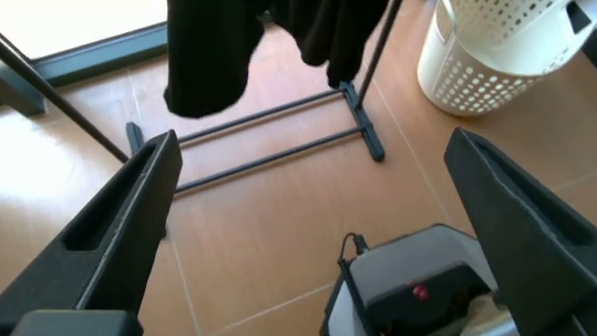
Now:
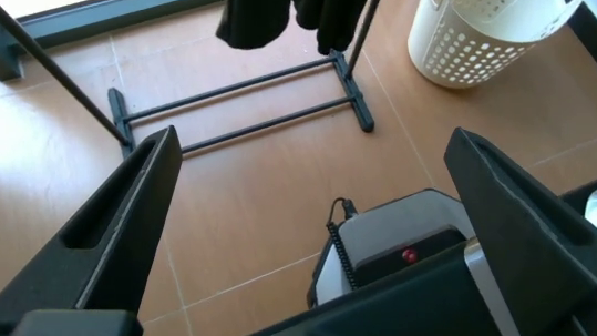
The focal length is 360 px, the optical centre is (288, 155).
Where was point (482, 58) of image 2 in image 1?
[491, 89]
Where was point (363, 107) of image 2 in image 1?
[374, 136]
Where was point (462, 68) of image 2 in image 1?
[471, 98]
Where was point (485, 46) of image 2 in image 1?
[493, 78]
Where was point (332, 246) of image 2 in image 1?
[344, 283]
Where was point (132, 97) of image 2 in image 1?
[149, 130]
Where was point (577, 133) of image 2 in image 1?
[593, 159]
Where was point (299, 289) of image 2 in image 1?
[312, 325]
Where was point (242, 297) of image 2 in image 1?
[256, 329]
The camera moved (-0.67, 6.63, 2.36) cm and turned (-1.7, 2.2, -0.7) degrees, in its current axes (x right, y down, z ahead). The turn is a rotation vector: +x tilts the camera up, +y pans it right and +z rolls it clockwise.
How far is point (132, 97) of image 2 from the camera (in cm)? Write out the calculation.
Same point in image 1: (149, 130)
Lens distortion: small
With the camera's turn undone = (149, 130) rotated by (1.7, -2.2, 0.7) degrees = (133, 117)
Disparity in y = 117 − 97 = 20 px
Pixels from centre = 117 − 155 = -38 px
Depth = (focal length × move down − pixels from centre × move ahead) ÷ disparity = (360 × 6.63 − (-38) × 2.36) ÷ 20 = (2386.8 − (-89.68)) ÷ 20 = 2476.48 ÷ 20 = 123.8 cm
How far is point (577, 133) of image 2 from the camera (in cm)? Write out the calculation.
Same point in image 1: (593, 159)
Lens distortion: too large to triangulate
Estimated depth ≈ 123.9 cm
